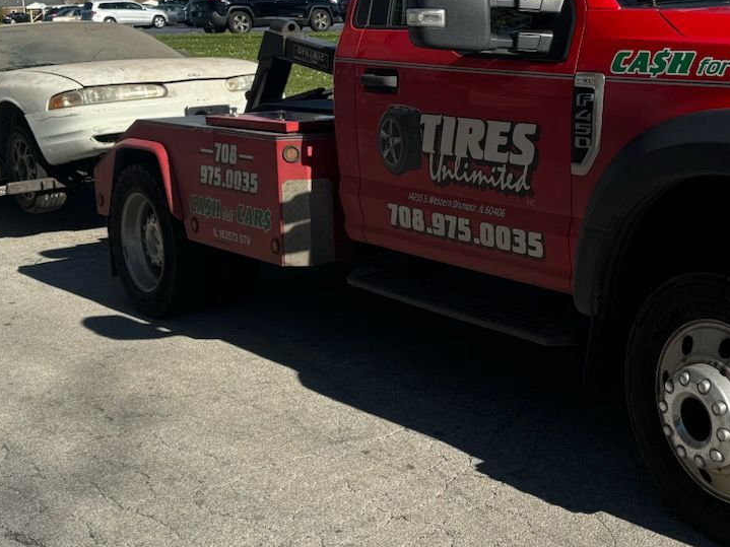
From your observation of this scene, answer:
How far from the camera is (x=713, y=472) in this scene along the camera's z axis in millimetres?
3663

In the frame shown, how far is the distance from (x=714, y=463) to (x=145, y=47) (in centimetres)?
806

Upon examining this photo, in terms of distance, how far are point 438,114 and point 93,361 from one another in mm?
2449

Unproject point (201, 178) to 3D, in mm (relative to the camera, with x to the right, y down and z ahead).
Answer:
(-786, -469, 6075)

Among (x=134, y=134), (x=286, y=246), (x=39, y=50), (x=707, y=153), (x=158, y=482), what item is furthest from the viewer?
(x=39, y=50)

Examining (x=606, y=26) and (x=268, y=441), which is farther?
(x=268, y=441)

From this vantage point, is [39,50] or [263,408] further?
[39,50]

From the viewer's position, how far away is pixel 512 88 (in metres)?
4.26

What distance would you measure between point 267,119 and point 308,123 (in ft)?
1.12

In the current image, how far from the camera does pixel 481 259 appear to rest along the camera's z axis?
181 inches

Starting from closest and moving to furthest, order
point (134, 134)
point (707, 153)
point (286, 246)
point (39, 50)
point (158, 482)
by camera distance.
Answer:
point (707, 153), point (158, 482), point (286, 246), point (134, 134), point (39, 50)

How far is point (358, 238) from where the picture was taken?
5309 mm

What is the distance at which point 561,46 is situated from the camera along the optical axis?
4.07 metres

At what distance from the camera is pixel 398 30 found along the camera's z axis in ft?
16.1

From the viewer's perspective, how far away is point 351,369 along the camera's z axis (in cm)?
573

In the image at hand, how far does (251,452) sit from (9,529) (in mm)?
916

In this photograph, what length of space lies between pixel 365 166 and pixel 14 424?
71.5 inches

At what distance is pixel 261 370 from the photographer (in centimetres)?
582

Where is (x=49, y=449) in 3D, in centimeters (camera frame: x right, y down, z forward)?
(-123, 68, 504)

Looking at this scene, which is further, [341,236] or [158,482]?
[341,236]

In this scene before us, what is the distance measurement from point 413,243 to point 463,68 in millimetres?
807

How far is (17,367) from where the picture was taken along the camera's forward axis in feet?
20.4

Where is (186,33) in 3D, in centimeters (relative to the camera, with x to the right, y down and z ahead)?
(-577, -782, 4042)
